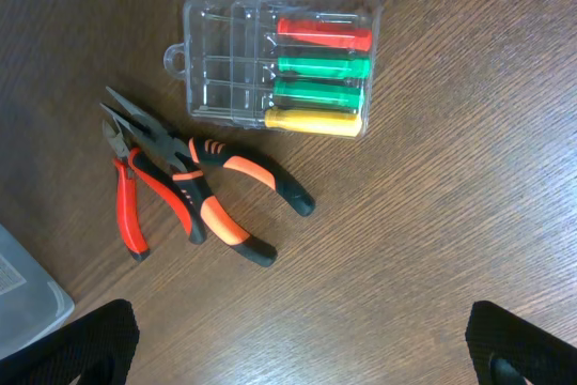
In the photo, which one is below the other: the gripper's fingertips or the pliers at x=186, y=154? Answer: the gripper's fingertips
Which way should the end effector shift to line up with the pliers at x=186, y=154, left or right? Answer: left
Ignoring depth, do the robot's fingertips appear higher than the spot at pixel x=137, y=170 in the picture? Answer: no
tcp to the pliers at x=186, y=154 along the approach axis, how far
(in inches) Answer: 5.8
